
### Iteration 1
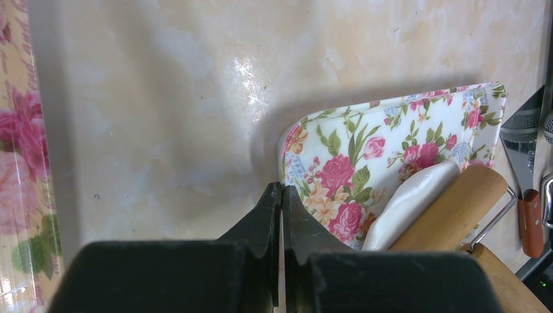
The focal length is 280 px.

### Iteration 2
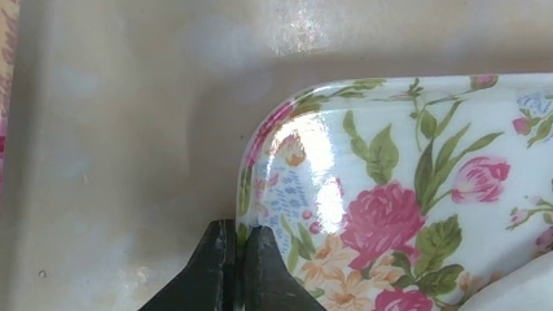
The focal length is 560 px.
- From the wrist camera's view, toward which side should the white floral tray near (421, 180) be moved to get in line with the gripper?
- left
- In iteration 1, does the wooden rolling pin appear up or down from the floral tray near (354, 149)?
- down
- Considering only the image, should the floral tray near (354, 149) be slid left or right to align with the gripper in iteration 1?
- left
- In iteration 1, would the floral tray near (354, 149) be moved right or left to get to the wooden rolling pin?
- right
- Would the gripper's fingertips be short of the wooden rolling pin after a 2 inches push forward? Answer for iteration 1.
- no
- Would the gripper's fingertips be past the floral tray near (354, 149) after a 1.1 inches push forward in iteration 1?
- no
